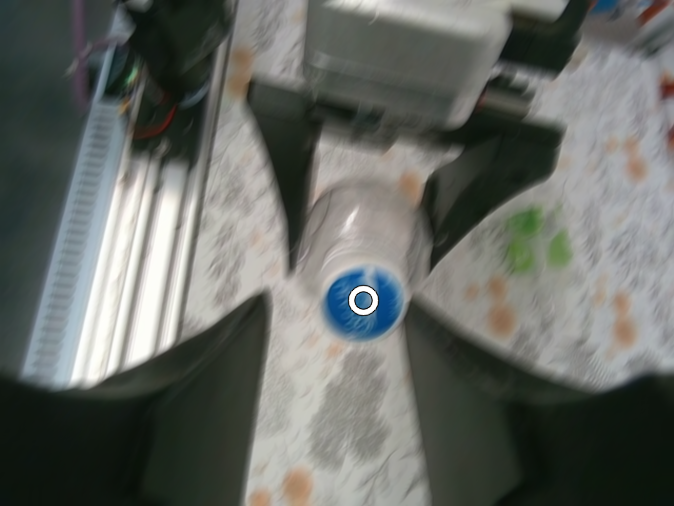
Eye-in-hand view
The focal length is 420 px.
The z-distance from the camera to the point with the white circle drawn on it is 13.1 cm.
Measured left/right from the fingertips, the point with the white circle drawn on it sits 1.0 cm to the right.
